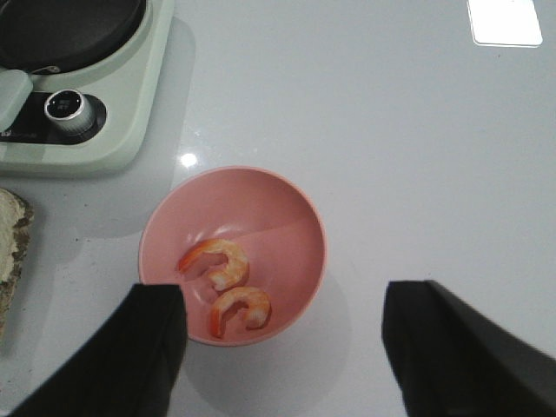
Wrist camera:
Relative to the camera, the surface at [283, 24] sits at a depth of 480 mm.
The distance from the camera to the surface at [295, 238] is 348 mm.
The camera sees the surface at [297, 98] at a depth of 435 mm.
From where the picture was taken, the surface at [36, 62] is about 366 mm away.
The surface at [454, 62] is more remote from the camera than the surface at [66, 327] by 107 mm.
